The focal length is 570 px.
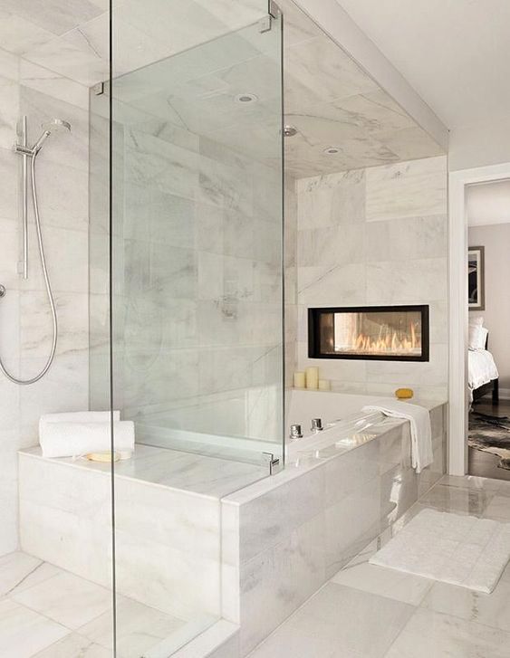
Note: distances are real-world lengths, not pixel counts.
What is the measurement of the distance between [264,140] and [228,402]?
959 mm

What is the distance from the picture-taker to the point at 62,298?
281 cm

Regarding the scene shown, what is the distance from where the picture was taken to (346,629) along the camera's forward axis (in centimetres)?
192

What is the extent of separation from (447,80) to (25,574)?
3.27 meters

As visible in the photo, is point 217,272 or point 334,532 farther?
point 334,532

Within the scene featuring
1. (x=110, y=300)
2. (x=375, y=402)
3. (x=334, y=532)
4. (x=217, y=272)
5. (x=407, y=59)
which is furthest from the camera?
(x=375, y=402)

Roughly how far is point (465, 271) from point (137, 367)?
9.83 feet

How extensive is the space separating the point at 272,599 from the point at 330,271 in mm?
2954

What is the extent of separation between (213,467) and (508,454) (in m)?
3.41

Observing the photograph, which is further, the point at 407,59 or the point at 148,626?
the point at 407,59

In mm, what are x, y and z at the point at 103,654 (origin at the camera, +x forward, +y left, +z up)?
(1784, 471, -1014)

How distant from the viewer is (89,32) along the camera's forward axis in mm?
2367

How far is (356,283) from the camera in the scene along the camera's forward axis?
4371 mm

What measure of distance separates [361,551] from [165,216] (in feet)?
5.73

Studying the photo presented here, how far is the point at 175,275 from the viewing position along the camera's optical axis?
1.73 m

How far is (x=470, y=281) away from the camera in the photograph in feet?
25.3

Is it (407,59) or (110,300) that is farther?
(407,59)

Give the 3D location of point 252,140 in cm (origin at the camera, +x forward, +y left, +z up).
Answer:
(206, 1, 68)

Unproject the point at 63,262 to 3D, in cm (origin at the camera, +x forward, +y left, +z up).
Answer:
(281, 94, 33)

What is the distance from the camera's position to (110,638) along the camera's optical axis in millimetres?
1872

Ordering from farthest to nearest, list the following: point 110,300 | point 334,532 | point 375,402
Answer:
point 375,402 → point 334,532 → point 110,300

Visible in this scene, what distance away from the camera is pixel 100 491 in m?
2.24

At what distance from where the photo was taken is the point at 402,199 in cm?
417
